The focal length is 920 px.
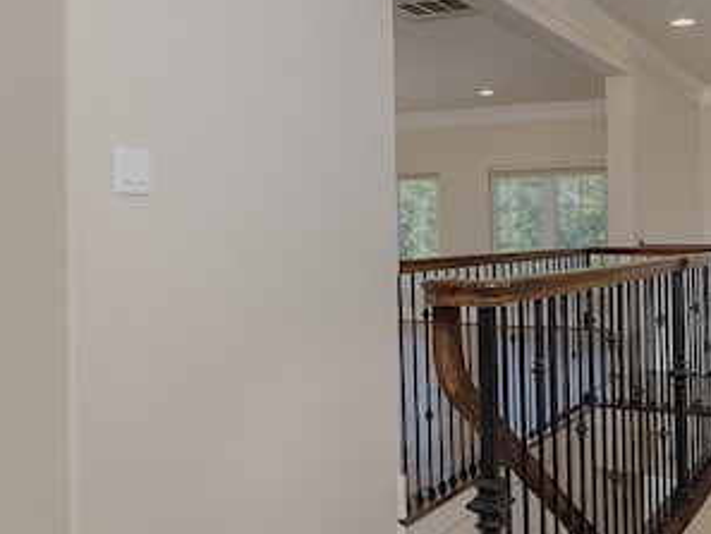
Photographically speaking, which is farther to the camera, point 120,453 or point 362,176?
point 362,176

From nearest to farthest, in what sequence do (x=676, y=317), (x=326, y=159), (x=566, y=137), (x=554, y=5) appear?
1. (x=326, y=159)
2. (x=676, y=317)
3. (x=554, y=5)
4. (x=566, y=137)

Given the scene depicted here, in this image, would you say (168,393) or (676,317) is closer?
(168,393)

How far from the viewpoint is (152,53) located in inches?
94.1

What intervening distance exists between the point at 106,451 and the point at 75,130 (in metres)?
0.79

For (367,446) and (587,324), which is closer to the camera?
(587,324)

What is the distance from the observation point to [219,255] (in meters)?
2.62

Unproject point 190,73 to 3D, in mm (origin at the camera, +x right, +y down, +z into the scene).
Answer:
(-458, -537, 2516)

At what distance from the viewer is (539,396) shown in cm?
239

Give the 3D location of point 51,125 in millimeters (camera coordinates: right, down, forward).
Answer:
(-728, -339, 2173)

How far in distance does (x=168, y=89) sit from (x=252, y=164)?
1.30ft

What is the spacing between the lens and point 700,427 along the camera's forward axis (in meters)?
4.28

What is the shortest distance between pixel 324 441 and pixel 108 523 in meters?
0.95

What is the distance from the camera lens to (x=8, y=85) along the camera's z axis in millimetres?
2257

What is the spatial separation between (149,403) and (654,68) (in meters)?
6.22

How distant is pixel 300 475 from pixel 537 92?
24.3 feet

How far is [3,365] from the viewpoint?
2.28 m

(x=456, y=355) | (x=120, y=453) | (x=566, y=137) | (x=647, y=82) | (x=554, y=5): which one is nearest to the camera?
(x=456, y=355)

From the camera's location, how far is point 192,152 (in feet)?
8.26

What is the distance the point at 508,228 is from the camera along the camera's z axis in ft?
35.7

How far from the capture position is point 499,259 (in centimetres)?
477

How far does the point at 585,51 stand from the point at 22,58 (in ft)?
14.7

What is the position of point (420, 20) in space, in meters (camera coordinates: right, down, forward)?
(0.44, -1.69, 6.25)
